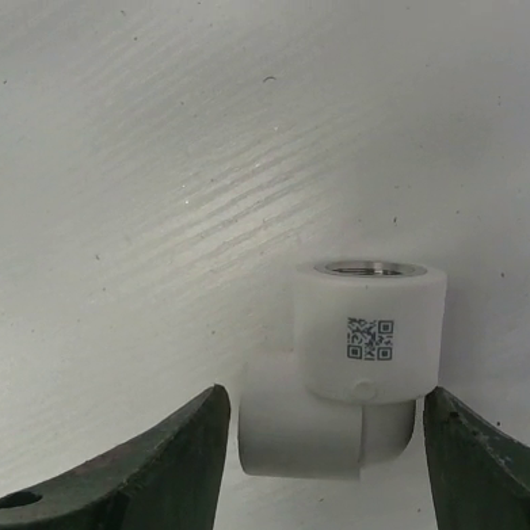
- required jaw opening for the white elbow fitting: 4.7 cm
- sensor-to-white elbow fitting distance: 12.9 cm
